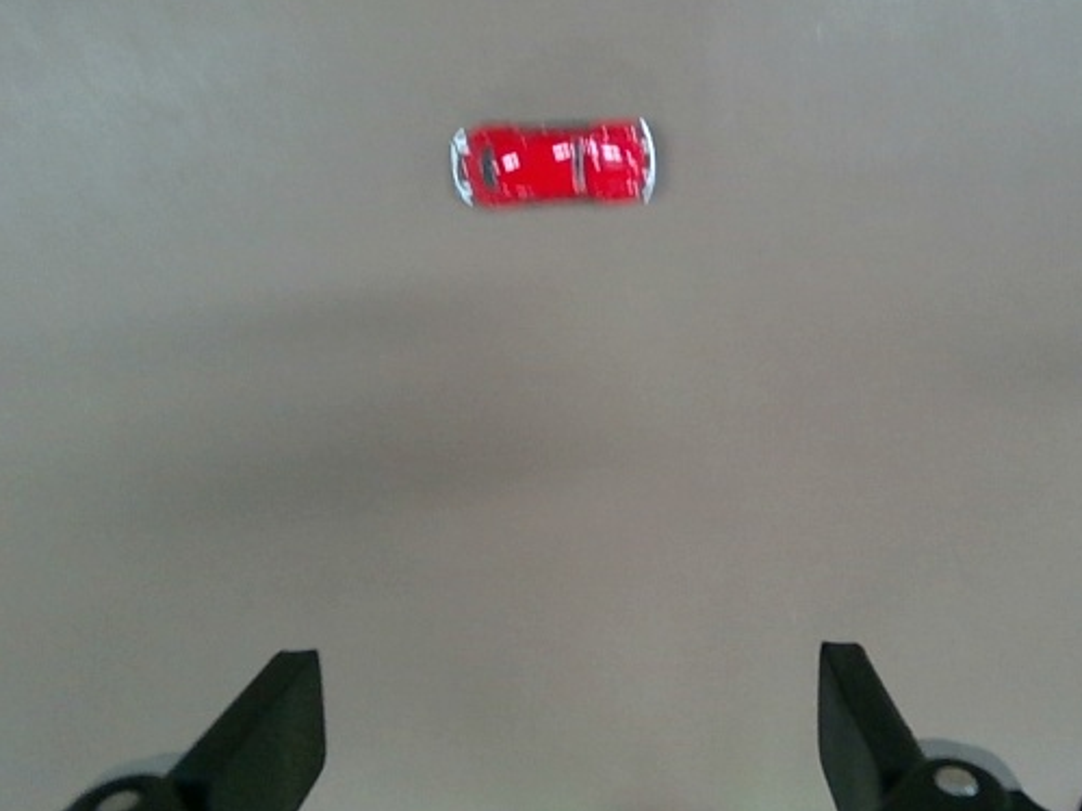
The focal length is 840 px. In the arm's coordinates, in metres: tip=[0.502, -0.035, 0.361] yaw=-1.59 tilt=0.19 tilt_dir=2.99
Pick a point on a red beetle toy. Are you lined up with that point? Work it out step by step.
Red beetle toy: at (554, 165)
Going straight down, the gripper lands at: (626, 283)
Gap right in the picture: about -0.040 m
Gap up in the picture: about 0.072 m
Picture right, in the arm's axes = (cos(yaw), sin(yaw)) = (cos(-1.59), sin(-1.59)) = (-0.019, -1.000)
Picture up, in the arm's axes = (-sin(yaw), cos(yaw)) = (1.000, -0.019)
Move = gap right * picture right + gap up * picture up = -0.040 * (-0.019, -1.000) + 0.072 * (1.000, -0.019) = (0.073, 0.039) m
Goal = tip + move = (0.502, -0.035) + (0.073, 0.039) = (0.575, 0.004) m
Distance to move = sqrt(0.073^2 + 0.039^2) = 0.083 m
Lined up (within 0.02 m)? 0.083 >= 0.02, so no
